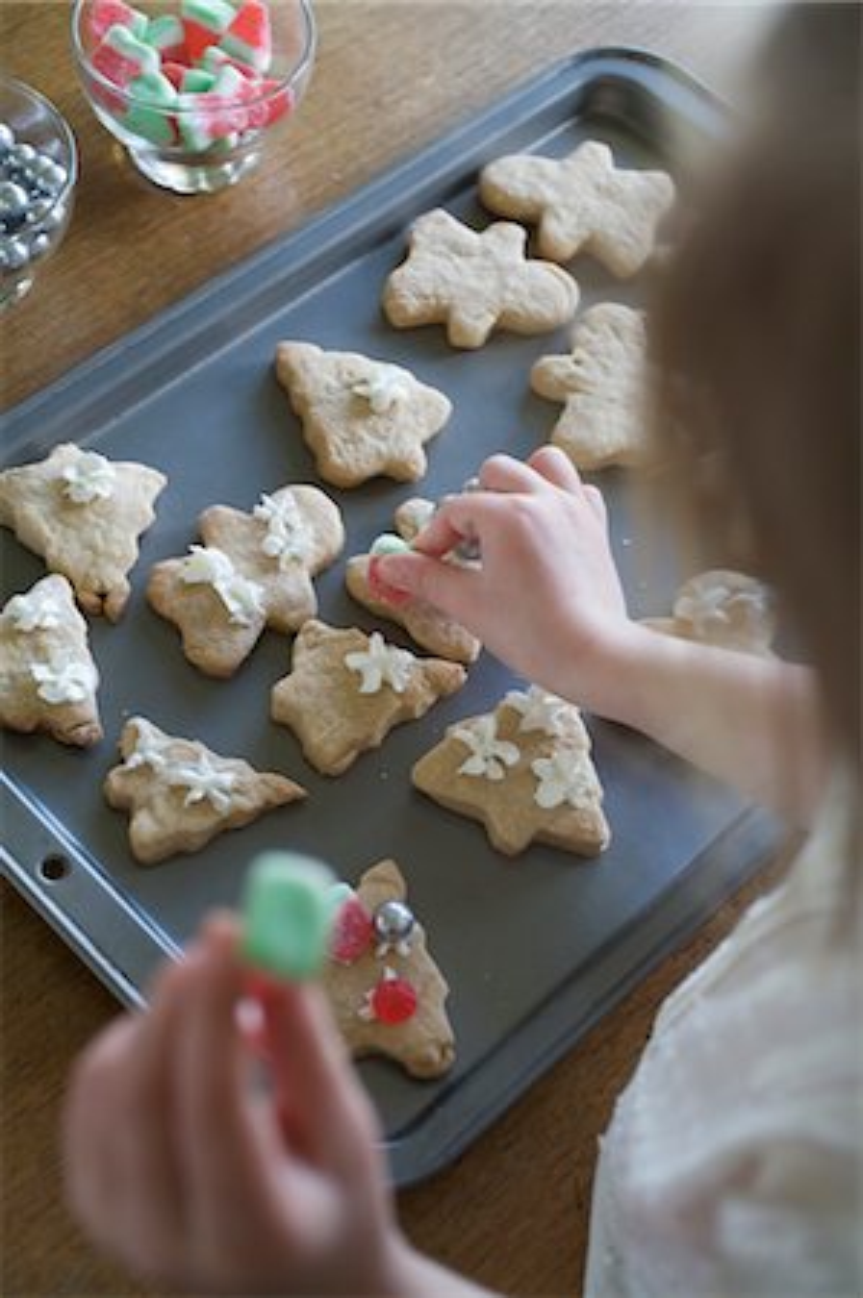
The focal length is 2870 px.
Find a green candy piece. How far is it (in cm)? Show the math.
Position in the image: (287, 915)
Endpoints: (287, 979), (292, 852)
Span in the image = sqrt((292 - 287)^2 + (979 - 852)^2) = 127 px
True span ≈ 2.8 cm
Depth = focal length * true span / span in the image = 2870 * 2.8 / 127 = 63.3 cm
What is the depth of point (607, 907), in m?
0.922
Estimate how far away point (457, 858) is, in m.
0.927
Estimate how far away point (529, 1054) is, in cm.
88.7
